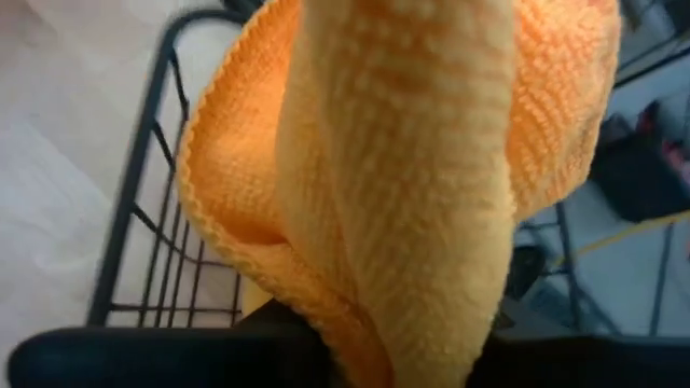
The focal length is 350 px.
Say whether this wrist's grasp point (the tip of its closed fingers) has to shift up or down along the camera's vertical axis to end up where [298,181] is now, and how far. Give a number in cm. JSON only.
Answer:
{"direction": "up", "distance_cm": 2.1}

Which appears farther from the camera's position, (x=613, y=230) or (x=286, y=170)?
(x=613, y=230)

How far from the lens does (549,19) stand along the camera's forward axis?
0.223 ft

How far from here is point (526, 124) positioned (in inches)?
2.67

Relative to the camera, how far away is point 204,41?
0.855ft

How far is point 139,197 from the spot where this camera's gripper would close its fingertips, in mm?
171

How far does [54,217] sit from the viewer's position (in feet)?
0.619

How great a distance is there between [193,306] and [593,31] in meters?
0.219

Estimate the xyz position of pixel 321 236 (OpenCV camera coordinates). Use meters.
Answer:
(-0.005, 0.008, 0.067)

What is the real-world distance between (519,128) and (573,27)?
2.5 centimetres

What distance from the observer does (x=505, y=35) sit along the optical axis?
50 mm

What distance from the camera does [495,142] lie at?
2.13 inches

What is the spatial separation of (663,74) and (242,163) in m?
3.277

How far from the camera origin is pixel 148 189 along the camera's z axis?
215 millimetres

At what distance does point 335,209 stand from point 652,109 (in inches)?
110.17

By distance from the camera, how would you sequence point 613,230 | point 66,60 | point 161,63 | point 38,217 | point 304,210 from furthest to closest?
point 613,230 → point 66,60 → point 38,217 → point 161,63 → point 304,210

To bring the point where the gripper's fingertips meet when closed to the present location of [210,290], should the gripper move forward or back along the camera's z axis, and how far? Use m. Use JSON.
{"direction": "forward", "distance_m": 0.105}

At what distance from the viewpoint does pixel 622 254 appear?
1982 millimetres

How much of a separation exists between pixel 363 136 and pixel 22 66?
250 millimetres

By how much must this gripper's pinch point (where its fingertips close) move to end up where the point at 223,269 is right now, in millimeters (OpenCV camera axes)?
(-88, 29, 112)

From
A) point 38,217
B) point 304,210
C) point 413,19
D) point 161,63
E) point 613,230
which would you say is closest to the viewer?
point 413,19

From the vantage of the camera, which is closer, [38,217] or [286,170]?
[286,170]

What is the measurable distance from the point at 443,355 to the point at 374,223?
0.026 metres

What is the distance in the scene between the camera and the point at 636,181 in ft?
6.566

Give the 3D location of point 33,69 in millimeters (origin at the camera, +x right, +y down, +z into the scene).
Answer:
(-183, -74, 203)

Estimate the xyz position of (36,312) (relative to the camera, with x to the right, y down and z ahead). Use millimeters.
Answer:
(-156, 58, 174)

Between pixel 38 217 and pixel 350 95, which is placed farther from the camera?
pixel 38 217
